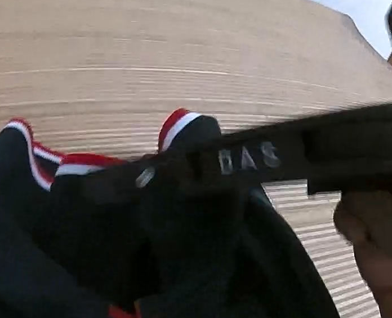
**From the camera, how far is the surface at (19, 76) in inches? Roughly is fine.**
~14 inches

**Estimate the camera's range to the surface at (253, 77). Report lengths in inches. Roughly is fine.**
~20 inches

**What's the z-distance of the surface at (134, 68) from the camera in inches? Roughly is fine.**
~16 inches

